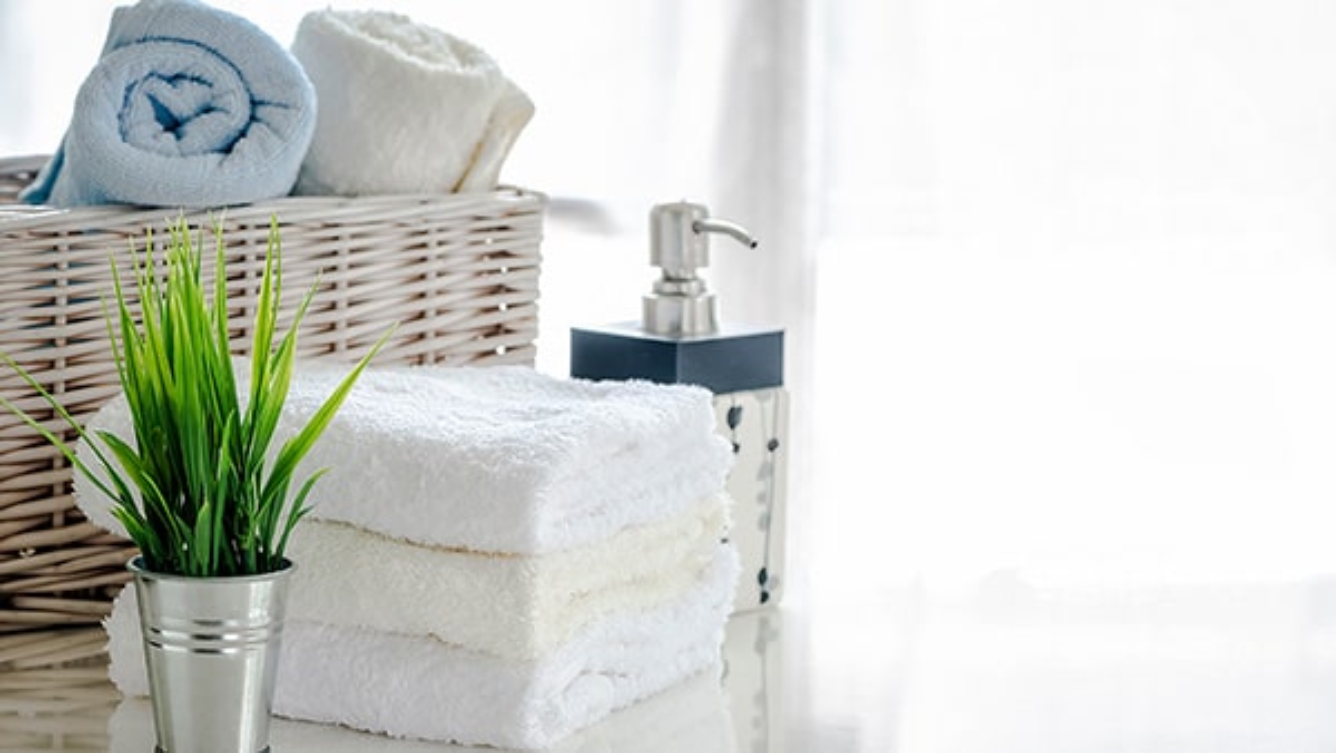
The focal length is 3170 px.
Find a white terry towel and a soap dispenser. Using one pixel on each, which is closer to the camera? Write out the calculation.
White terry towel: at (493, 455), depth ≈ 123.1 cm
Soap dispenser: at (713, 368), depth ≈ 141.2 cm
Comparison: 123.1 < 141.2
Answer: white terry towel
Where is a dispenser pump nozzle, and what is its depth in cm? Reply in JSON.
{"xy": [682, 268], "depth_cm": 142.3}
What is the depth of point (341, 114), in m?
1.44
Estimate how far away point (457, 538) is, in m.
1.23
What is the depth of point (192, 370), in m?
1.18
